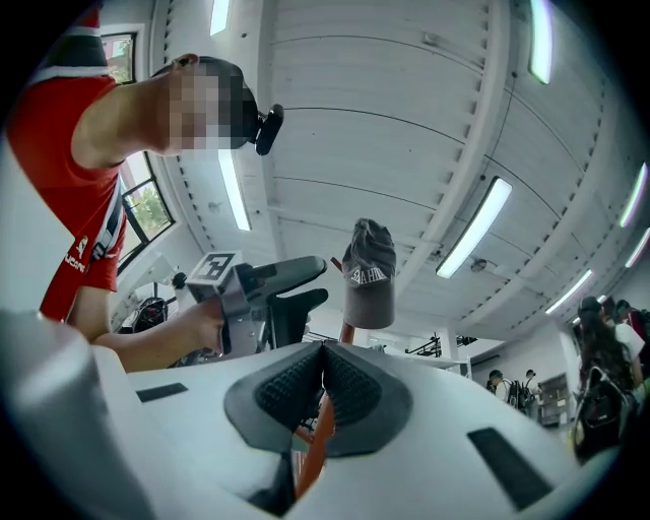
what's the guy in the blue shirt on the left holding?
His shirt is red, not blue, and he's holding a grey and black gripper-like device.

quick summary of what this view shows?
A fisheye view over a white device with dark gripper pads, with a person in red holding a handheld device, a grey cap propped up in the middle, and people in the background of a bright room with a white ceiling.

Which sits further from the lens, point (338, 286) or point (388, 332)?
Point (388, 332)

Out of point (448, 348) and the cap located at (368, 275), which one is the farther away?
Point (448, 348)

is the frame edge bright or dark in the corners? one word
Dark

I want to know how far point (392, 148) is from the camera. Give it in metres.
1.17 m

